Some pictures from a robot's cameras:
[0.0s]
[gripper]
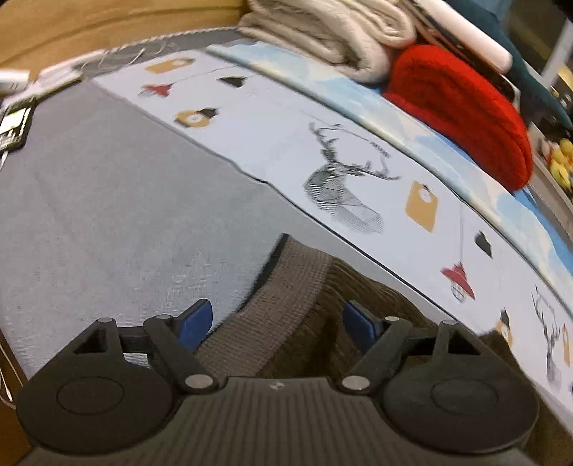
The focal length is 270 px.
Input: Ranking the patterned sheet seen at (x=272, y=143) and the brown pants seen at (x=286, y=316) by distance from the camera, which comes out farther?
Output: patterned sheet
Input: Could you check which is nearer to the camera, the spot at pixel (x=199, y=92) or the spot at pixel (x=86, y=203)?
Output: spot at pixel (x=86, y=203)
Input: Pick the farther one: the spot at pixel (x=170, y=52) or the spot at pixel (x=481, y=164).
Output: spot at pixel (x=481, y=164)
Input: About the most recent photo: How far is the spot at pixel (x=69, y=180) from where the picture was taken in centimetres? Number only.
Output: 25.5
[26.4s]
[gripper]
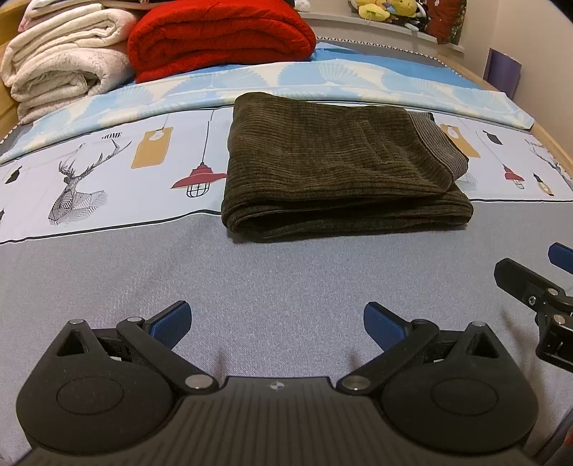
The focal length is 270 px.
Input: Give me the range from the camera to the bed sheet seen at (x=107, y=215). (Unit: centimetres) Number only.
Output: 31.9
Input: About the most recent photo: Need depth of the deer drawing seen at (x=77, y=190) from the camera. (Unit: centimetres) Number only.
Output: 35.4
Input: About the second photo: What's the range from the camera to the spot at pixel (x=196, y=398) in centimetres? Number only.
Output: 5.3
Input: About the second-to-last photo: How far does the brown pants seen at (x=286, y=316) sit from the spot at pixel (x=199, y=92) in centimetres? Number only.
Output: 45.5
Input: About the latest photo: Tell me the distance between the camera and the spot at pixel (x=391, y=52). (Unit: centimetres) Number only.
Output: 93.9
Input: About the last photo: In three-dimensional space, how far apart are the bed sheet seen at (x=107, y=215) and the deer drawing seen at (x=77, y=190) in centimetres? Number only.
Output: 12.0
